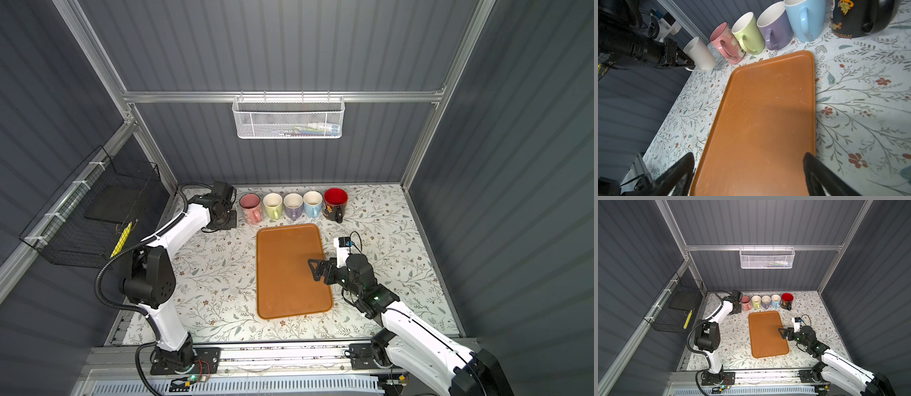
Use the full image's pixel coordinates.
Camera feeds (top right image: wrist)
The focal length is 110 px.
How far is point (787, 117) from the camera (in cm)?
23.0
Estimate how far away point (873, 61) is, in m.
0.197
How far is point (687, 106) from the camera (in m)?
0.512
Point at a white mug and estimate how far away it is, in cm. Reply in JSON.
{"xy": [699, 52], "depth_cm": 37.9}
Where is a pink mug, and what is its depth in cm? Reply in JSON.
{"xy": [726, 43], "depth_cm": 37.3}
